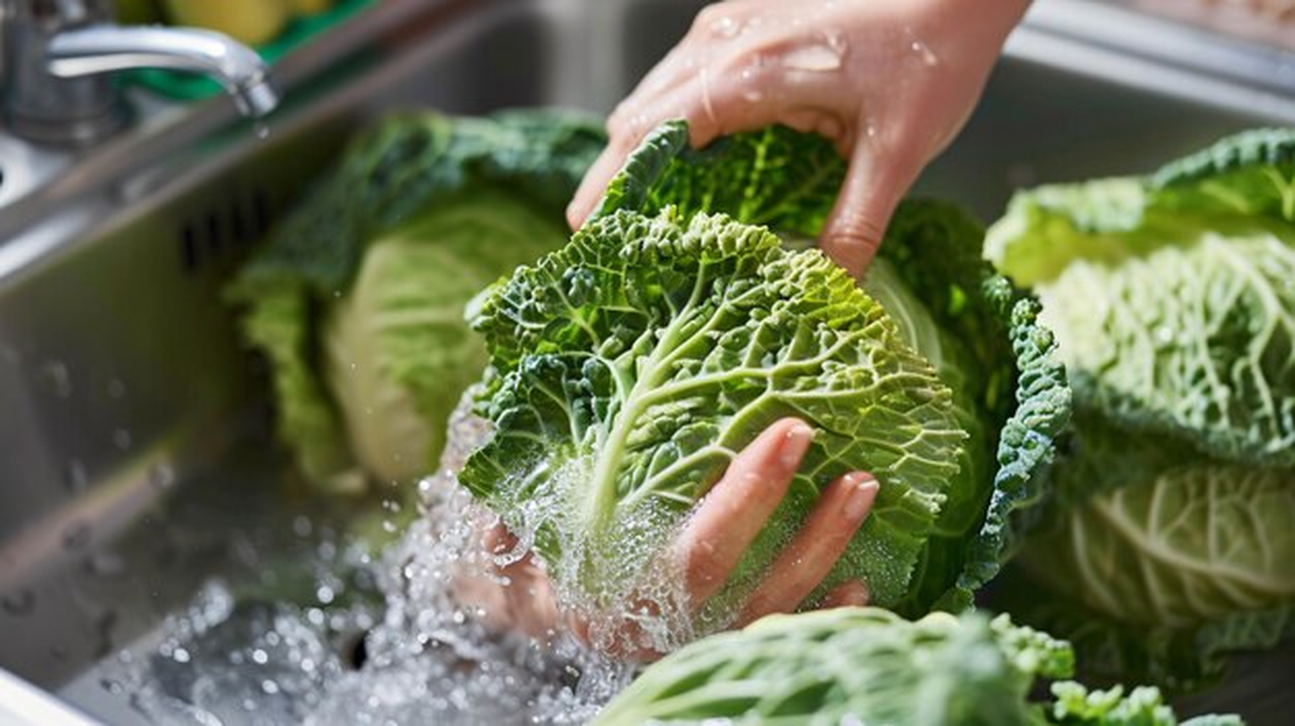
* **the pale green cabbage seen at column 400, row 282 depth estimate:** 1.34 m.
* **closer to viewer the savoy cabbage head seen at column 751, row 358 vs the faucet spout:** The savoy cabbage head.
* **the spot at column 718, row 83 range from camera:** 1.15 m.
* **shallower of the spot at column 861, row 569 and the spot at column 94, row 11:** The spot at column 861, row 569.
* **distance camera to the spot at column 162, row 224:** 1.35 m.
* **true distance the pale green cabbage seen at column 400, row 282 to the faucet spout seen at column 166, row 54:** 0.16 m.
